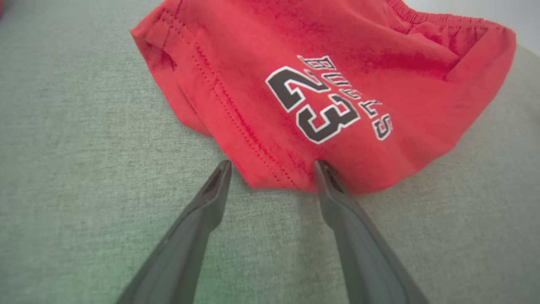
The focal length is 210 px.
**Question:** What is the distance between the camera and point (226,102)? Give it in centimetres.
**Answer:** 11.0 cm from the camera.

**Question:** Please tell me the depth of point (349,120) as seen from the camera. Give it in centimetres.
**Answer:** Depth: 9.2 cm.

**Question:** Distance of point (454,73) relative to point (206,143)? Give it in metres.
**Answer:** I get 0.216 m.

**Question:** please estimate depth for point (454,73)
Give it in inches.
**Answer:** Its depth is about 6.6 in.

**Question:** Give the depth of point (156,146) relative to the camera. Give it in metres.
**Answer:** Its depth is about 0.113 m.

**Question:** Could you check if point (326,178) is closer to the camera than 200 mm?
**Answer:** yes

